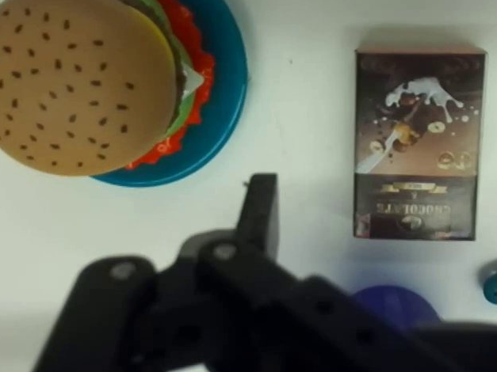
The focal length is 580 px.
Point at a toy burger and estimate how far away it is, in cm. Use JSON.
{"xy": [90, 67], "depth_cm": 17.7}
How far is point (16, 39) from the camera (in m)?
0.176
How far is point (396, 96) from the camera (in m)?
0.220
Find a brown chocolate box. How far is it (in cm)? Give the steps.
Pixel: (418, 85)
Edge pixels: (416, 238), (421, 51)
Span in the image = √((421 - 416)² + (238 - 51)²) = 187 px
Physical span ≈ 7.4 cm
Distance = focal length × physical span / span in the image = 580 × 7.4 / 187 = 23.0 cm
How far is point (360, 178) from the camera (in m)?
0.228
